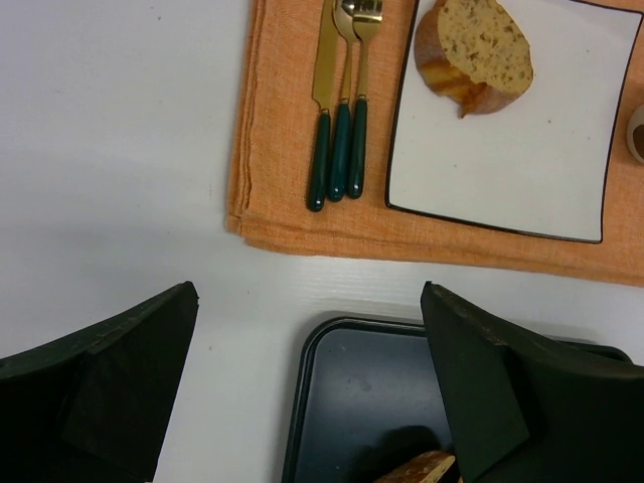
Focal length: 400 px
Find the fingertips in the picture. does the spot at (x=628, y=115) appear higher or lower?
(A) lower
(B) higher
(B) higher
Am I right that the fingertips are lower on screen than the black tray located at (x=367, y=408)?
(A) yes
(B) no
(B) no
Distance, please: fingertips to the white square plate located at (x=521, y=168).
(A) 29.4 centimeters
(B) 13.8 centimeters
(A) 29.4 centimeters
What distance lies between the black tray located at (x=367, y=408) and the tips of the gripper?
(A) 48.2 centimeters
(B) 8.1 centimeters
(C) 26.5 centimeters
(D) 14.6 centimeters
(C) 26.5 centimeters
